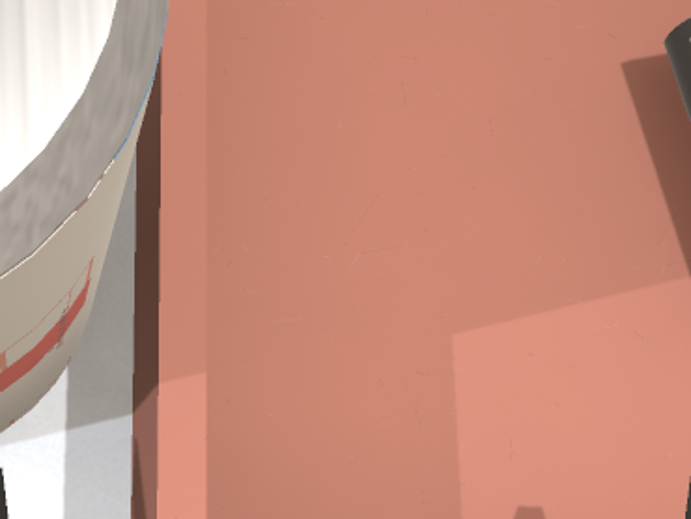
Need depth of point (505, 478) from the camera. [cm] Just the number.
21.2
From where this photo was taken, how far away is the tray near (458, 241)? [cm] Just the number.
22.0
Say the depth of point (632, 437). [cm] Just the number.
22.0
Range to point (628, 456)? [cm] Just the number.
21.9
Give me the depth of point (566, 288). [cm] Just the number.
22.3
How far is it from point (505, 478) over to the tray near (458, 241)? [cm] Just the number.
4.4
